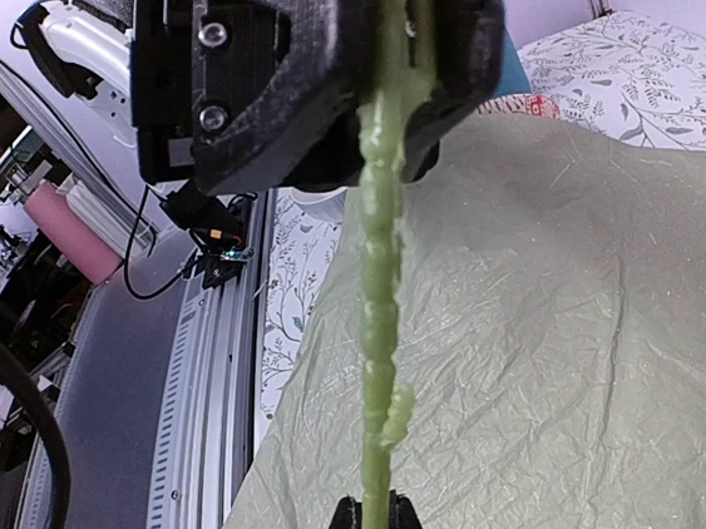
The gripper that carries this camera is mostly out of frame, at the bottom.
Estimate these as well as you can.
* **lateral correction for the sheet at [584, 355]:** right
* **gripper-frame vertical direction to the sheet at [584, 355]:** down
